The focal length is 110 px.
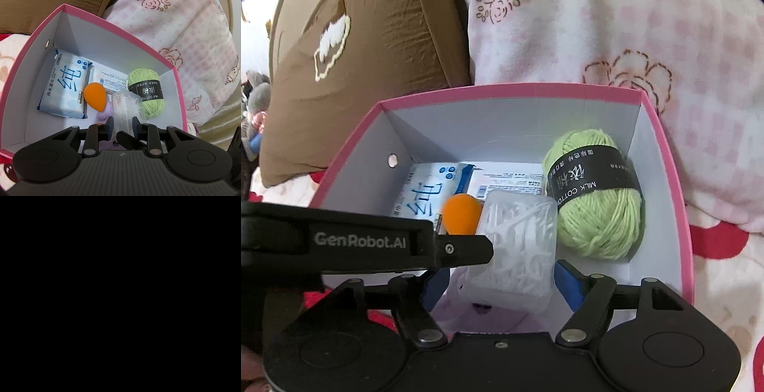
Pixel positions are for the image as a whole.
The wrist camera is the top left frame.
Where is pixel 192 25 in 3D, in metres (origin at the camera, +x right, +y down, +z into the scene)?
(0.173, -0.166, 0.199)

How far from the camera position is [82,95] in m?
0.182

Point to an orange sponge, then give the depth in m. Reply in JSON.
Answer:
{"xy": [95, 96], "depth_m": 0.184}

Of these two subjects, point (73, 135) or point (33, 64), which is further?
point (33, 64)

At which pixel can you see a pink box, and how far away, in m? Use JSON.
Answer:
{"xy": [45, 32], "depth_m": 0.112}

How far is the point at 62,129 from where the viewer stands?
0.532 ft

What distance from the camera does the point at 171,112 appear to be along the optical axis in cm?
24.1

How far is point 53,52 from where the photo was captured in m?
0.191

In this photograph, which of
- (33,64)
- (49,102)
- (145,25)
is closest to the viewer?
(33,64)

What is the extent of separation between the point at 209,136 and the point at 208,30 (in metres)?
0.757

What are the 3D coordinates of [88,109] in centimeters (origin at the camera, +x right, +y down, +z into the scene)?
(-6.1, 2.9, 19.8)

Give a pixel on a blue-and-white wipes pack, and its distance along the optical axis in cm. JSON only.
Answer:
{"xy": [64, 89], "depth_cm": 16.8}

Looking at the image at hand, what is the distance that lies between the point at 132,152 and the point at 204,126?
91.9 centimetres

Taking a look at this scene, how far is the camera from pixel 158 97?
22.9 cm

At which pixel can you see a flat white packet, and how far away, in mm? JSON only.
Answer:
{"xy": [113, 82], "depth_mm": 231}

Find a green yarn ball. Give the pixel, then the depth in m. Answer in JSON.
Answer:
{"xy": [146, 95], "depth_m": 0.223}

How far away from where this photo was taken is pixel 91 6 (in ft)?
0.545

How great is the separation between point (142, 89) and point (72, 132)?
17.2 cm

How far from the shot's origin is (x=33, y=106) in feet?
0.463

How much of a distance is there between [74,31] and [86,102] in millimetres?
133

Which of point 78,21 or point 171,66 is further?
point 171,66

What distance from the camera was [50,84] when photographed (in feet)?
0.504
